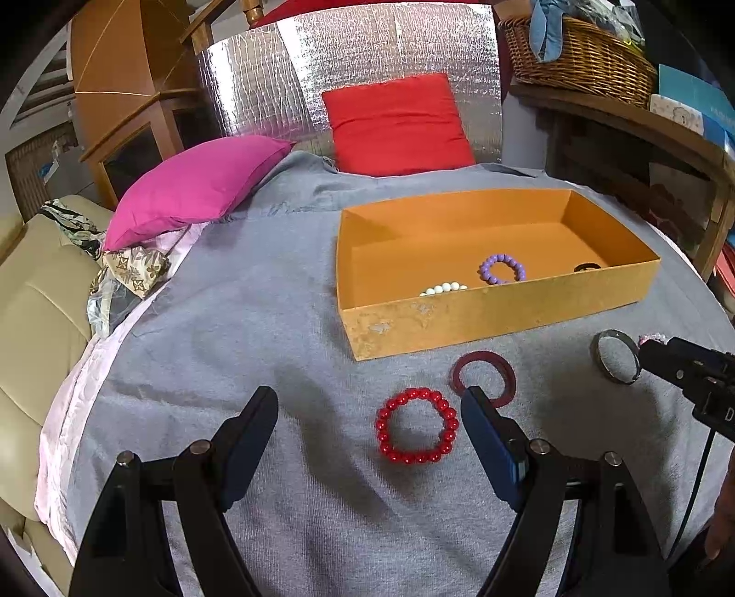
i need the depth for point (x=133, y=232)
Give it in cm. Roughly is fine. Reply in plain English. Estimated at 41 cm.
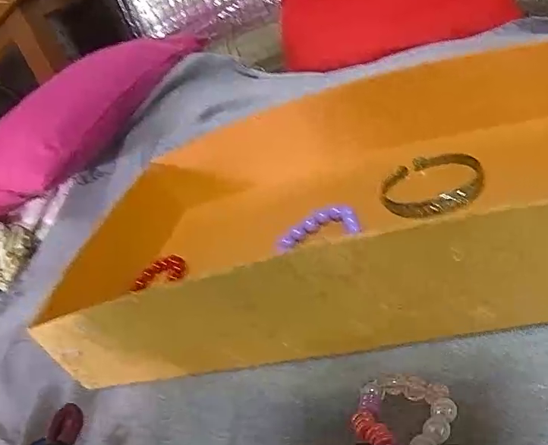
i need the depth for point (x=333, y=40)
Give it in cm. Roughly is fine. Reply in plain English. Estimated at 73 cm.
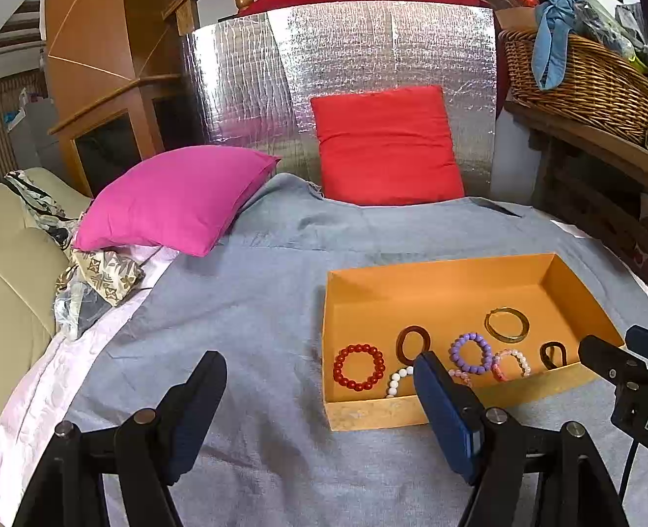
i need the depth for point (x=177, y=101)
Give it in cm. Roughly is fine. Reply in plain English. Estimated at 83 cm.
